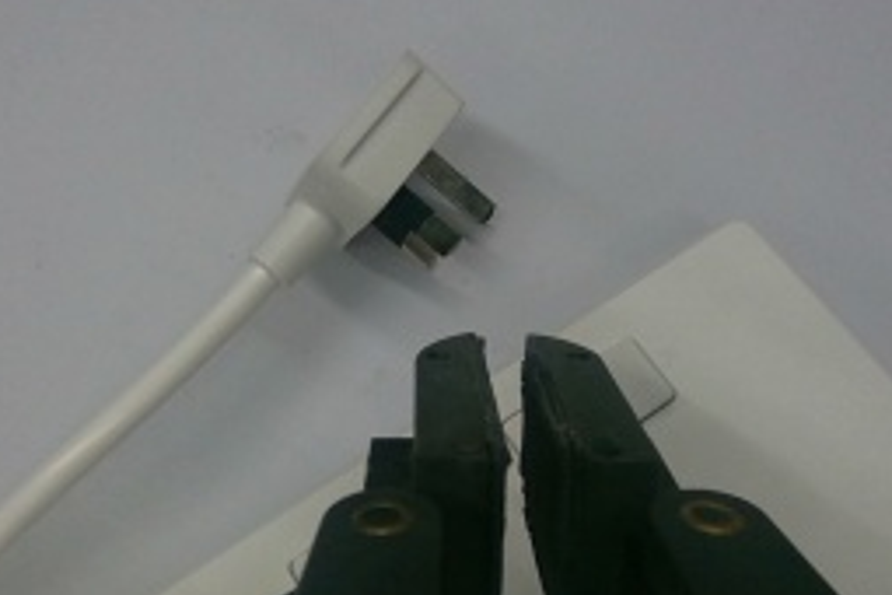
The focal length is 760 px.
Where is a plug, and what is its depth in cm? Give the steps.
Pixel: (379, 183)
Endpoints: (326, 151), (444, 254)
Apparent span = sqrt((444 - 326)^2 + (254 - 151)^2) = 157 px
Physical span: about 3.3 cm
Depth = focal length * physical span / apparent span = 760 * 3.3 / 157 = 16.0 cm
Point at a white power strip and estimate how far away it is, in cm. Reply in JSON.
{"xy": [795, 432], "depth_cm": 13.1}
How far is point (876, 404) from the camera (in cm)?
13.1
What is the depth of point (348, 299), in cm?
17.4
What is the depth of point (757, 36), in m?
0.19
